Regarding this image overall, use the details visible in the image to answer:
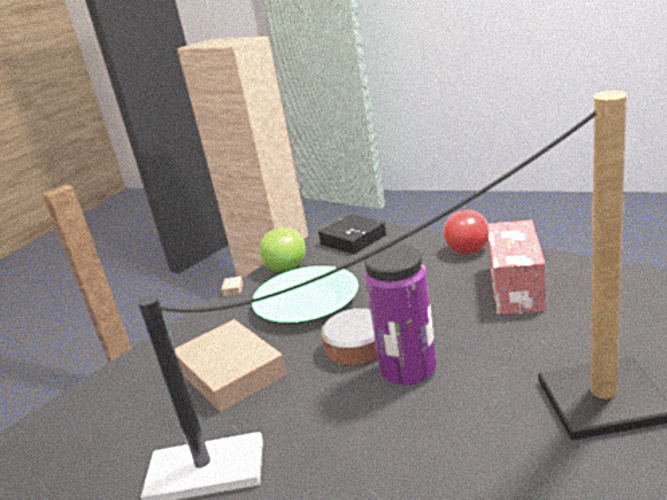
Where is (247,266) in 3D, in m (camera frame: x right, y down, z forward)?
(-0.342, 0.065, 2.592)

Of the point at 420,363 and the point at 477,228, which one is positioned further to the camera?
the point at 477,228

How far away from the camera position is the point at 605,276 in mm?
582

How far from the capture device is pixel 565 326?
789mm

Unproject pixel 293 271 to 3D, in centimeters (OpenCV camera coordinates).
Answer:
(-6.2, 3.4, 100.7)

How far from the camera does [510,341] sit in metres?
0.781

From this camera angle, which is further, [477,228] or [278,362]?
[477,228]

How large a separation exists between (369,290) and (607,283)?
242 mm

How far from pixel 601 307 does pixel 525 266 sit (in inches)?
8.09

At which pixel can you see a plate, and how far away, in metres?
[306, 298], 0.955 metres

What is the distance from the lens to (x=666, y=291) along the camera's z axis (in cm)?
81.9

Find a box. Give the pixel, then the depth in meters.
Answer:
(517, 268), 0.803 meters

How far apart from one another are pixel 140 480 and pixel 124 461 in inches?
1.63

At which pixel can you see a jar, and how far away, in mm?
(400, 315), 691 mm

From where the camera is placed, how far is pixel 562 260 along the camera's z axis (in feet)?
3.067

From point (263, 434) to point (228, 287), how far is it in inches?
13.45

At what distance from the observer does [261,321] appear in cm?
92.6

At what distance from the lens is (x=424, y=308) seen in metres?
0.703

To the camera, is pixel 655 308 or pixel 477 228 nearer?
pixel 655 308

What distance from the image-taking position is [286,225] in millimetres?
2426
